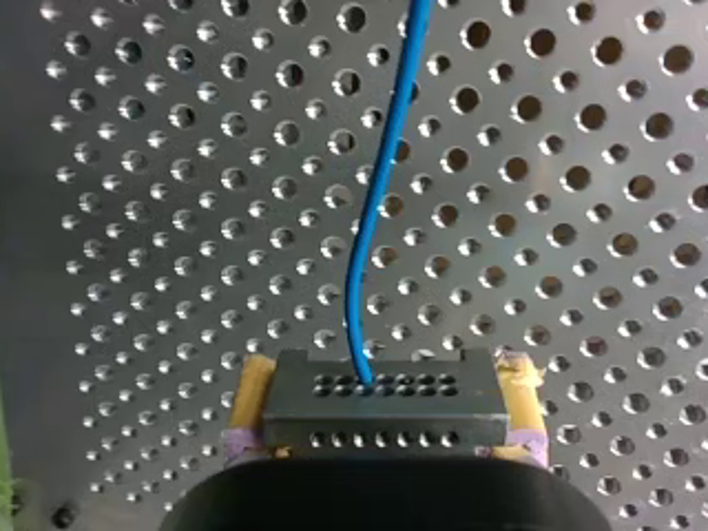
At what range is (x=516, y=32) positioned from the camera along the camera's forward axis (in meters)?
0.207

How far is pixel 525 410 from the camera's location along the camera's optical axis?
0.384 ft

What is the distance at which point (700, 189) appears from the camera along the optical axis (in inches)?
8.48

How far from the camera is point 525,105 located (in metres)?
0.216

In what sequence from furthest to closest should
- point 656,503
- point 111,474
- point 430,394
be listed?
1. point 111,474
2. point 656,503
3. point 430,394

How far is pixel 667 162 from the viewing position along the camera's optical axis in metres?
0.210

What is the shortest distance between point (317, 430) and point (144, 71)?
179 mm

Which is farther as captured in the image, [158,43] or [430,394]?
[158,43]

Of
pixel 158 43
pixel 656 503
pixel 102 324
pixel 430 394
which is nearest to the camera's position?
pixel 430 394

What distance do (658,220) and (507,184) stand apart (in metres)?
0.051

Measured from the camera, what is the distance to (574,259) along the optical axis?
9.02 inches

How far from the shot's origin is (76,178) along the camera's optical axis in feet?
0.877

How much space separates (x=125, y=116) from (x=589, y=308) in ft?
0.601

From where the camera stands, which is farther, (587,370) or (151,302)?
(151,302)

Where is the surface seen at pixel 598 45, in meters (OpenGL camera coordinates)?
(0.075, 0.067, -0.204)

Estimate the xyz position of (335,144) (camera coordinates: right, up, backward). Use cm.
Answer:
(-0.7, 4.3, -23.7)

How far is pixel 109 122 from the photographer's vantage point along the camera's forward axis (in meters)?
0.254

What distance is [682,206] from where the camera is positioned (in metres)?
0.214

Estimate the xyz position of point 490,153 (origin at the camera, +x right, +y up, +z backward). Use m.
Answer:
(0.046, 0.037, -0.223)

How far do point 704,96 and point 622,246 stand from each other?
0.053 meters

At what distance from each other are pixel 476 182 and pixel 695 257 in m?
0.077

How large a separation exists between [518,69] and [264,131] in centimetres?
9.0

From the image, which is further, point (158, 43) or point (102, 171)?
point (102, 171)
